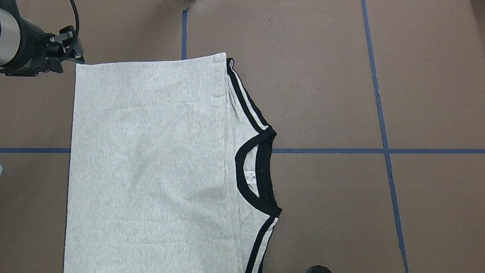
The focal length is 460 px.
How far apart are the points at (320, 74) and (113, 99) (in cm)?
43.7
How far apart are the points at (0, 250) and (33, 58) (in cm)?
35.7
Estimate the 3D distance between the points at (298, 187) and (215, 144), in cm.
17.9
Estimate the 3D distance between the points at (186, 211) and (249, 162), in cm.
16.0
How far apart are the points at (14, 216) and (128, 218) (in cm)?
21.3
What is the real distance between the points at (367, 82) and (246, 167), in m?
0.333
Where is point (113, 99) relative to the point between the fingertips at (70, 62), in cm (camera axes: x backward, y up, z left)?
-12.3, -3.7, -5.4
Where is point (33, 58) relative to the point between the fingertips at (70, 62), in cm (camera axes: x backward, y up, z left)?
14.7, -4.1, 1.2
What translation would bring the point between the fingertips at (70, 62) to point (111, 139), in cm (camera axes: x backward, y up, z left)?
-9.6, -12.0, -5.5
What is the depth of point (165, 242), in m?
0.826
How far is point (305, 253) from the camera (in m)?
0.827
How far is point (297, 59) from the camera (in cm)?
97.8
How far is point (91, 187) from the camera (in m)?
0.865
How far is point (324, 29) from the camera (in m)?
1.013
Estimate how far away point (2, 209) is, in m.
0.854
